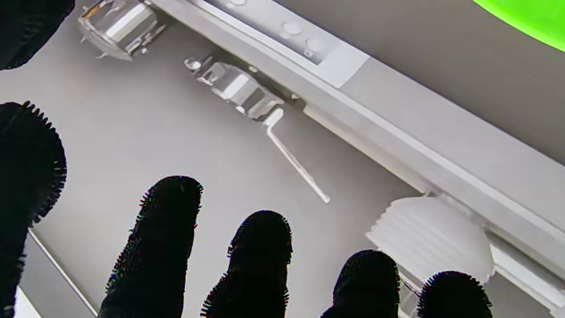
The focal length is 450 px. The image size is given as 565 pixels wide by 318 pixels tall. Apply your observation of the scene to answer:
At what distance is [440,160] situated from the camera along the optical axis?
503 mm

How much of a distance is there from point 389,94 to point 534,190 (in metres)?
0.17

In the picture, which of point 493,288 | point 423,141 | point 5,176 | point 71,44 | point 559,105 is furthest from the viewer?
point 71,44

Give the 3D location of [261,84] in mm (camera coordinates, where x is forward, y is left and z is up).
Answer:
(564, 28, 94)

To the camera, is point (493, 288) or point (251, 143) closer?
point (493, 288)

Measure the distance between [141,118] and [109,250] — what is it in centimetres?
17.6

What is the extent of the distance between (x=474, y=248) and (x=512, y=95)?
14.9 cm

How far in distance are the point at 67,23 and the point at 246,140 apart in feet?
1.22

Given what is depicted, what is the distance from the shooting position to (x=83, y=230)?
52.1cm

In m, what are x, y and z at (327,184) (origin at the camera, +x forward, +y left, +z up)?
(0.508, -0.047, -0.027)

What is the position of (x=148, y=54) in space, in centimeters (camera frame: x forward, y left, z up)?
(60.7, 19.0, 14.8)

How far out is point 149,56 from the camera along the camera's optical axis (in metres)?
0.60

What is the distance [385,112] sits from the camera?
1.738 feet

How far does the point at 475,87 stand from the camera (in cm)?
45.6

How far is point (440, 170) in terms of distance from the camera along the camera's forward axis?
1.639 feet

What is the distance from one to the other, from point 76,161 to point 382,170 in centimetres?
38.1

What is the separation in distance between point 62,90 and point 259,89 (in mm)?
294

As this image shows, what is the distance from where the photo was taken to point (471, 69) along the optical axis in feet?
1.40

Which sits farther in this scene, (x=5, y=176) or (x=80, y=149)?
(x=80, y=149)

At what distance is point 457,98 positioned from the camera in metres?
0.51

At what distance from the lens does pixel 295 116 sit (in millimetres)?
543

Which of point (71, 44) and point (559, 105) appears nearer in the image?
point (559, 105)

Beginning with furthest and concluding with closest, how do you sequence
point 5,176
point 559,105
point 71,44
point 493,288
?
point 71,44 > point 493,288 > point 559,105 > point 5,176
